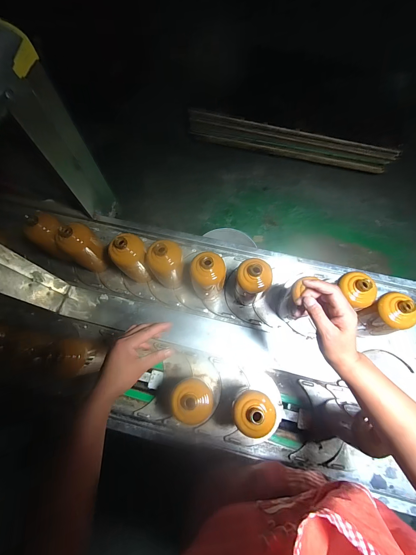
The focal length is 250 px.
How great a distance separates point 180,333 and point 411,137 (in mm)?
1645

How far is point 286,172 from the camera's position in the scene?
5.465ft

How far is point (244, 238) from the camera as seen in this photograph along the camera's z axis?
111.1cm

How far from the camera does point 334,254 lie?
1.494m

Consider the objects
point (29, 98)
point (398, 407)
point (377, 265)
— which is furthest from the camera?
point (377, 265)

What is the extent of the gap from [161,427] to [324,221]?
137.9 cm

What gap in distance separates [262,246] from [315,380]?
962 mm

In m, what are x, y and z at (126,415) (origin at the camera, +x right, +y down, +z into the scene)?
(-0.199, 0.337, 0.622)

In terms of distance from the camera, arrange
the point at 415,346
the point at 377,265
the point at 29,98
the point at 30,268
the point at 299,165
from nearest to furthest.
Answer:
the point at 29,98, the point at 30,268, the point at 415,346, the point at 377,265, the point at 299,165

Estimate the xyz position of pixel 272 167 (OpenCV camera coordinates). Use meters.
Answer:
(0.425, -0.717, 1.665)

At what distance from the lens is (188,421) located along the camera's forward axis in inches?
18.40

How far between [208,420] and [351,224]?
4.936 ft

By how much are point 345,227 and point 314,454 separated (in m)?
1.400

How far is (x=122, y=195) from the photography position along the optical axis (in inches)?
65.66

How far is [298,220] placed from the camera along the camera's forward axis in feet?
5.009

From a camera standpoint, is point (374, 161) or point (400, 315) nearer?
point (400, 315)

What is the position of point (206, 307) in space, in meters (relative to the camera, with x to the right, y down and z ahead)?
(-0.004, 0.083, 0.698)

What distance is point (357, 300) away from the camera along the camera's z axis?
0.552m

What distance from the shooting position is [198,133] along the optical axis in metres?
1.606

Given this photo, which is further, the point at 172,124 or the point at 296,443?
the point at 172,124

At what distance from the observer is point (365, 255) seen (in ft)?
4.739

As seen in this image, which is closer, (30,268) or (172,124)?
(30,268)

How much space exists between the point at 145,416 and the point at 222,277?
1.258ft
